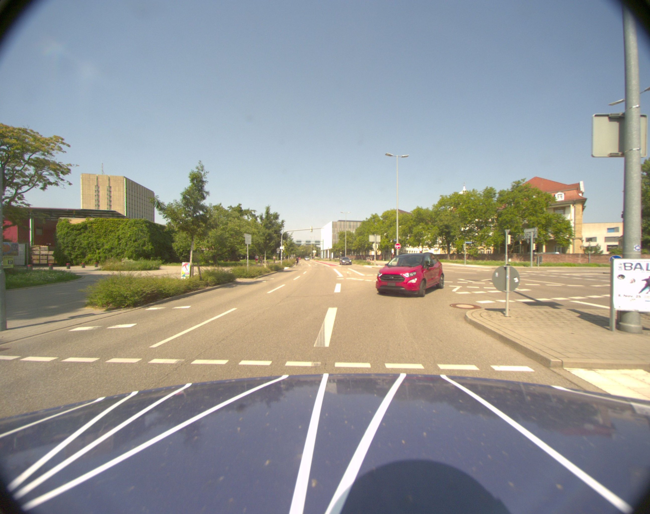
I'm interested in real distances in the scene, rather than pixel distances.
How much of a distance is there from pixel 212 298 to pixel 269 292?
251 centimetres

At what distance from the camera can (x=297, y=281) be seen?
15.7 meters

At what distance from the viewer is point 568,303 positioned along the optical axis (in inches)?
302

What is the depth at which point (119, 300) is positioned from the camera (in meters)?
7.14

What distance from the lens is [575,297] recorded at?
27.6 feet

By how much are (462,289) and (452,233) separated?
4013 cm

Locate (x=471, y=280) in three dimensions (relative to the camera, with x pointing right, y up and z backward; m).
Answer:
(9.02, -1.32, -14.21)

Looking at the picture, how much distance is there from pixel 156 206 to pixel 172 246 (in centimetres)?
2809

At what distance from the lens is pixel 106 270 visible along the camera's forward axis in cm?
1955

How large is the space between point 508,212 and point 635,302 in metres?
57.8

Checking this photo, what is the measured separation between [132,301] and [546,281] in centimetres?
1932

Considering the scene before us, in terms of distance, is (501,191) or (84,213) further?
(501,191)

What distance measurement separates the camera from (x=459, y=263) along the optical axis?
124 ft

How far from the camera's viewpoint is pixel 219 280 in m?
12.4

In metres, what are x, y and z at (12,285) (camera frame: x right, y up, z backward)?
(-13.23, -1.10, -9.61)

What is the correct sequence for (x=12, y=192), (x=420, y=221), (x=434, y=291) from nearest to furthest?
(x=434, y=291) < (x=12, y=192) < (x=420, y=221)

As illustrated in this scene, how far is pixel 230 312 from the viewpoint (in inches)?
281

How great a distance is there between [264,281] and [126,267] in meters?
13.8

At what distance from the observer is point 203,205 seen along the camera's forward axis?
11.8 meters

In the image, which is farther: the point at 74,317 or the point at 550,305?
the point at 550,305

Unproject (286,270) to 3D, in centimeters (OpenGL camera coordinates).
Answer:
(-485, -136, -2782)

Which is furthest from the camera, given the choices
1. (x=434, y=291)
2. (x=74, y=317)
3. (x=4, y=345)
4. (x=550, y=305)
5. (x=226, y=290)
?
(x=226, y=290)
